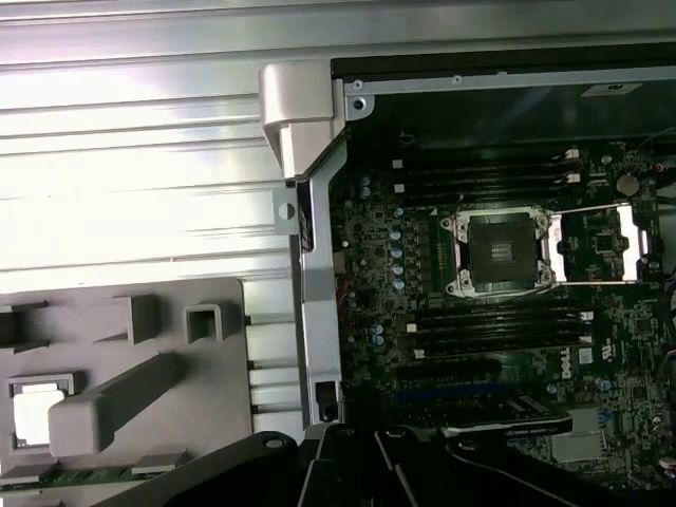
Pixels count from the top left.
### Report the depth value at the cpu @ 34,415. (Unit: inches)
~13.6 in

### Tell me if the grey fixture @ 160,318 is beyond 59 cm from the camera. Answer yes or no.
No

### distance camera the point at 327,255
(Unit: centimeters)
~22.0 cm

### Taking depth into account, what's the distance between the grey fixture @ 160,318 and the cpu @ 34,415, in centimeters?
~12.7 cm

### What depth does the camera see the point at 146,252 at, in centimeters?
~37.0 cm

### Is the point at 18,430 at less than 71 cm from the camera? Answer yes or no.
Yes

